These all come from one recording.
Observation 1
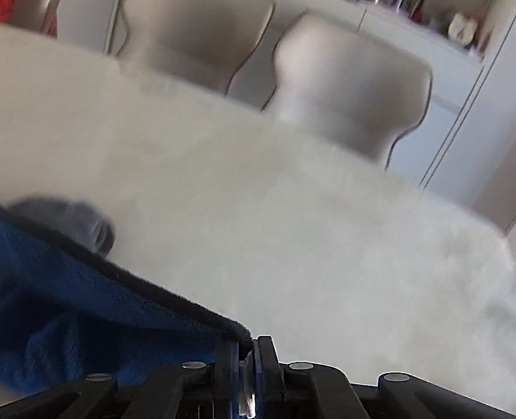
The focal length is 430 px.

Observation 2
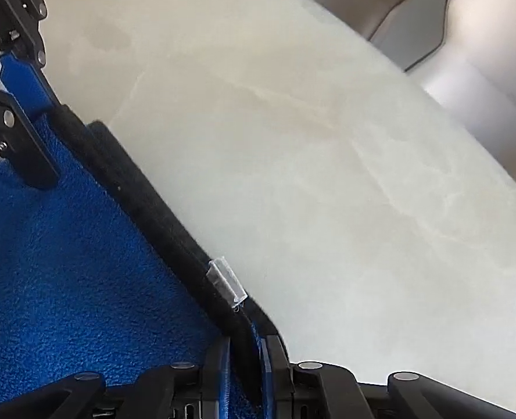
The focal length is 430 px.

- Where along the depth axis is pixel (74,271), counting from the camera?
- 6.1 inches.
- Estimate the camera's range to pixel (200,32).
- 12.7 inches.
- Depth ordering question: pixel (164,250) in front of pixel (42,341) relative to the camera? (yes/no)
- No.
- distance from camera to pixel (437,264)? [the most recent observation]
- 9.9 inches.
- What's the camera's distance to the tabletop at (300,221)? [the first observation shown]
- 19.4 inches.
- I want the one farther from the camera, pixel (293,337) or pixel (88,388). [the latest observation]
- Pixel (293,337).
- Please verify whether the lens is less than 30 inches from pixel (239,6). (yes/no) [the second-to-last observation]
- No.
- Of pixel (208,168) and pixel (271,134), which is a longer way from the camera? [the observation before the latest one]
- Pixel (271,134).
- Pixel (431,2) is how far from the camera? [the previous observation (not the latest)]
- 54.7 inches.
